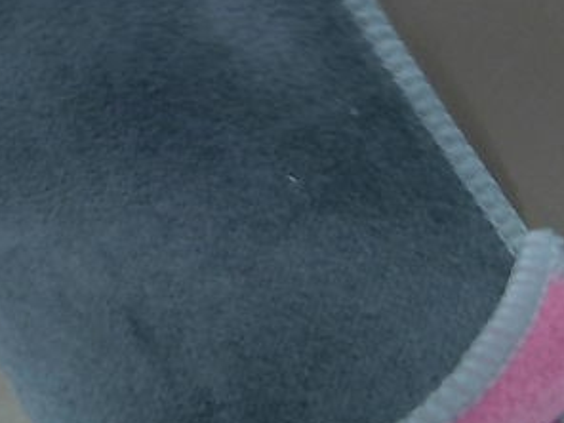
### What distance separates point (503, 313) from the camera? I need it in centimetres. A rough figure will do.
19 centimetres.

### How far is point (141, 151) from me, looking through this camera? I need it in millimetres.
218 millimetres.

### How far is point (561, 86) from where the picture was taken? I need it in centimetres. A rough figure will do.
20 centimetres.

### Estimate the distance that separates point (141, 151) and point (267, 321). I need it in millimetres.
53 millimetres.

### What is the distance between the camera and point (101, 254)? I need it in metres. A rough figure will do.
0.23 metres.

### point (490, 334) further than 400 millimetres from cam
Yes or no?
No.

